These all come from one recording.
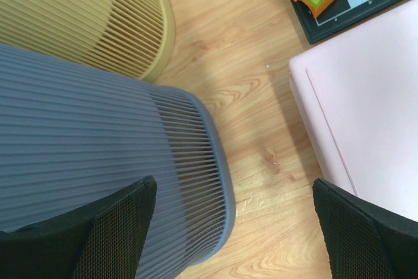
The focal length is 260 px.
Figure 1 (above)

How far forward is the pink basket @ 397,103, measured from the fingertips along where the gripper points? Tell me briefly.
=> Estimated 7.8 centimeters.
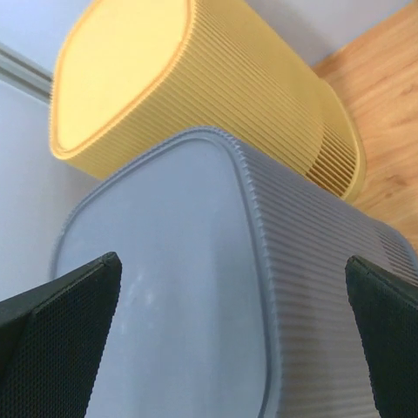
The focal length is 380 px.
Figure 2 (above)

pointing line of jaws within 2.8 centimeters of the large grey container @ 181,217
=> no
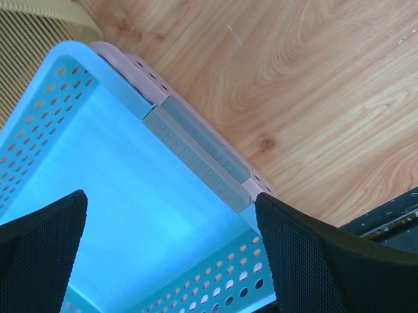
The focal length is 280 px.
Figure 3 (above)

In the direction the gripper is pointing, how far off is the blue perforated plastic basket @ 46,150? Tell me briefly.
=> It's 11.7 centimeters.
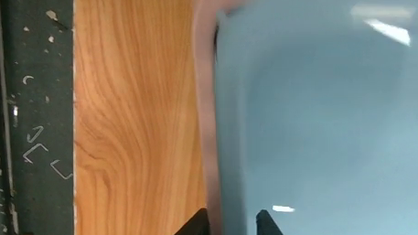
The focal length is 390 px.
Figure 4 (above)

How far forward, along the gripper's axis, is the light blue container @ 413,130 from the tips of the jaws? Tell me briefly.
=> 7.5 centimeters or so.
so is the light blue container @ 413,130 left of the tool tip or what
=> no
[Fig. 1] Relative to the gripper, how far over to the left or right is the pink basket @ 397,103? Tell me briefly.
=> Estimate: 12.7 centimeters to the right.
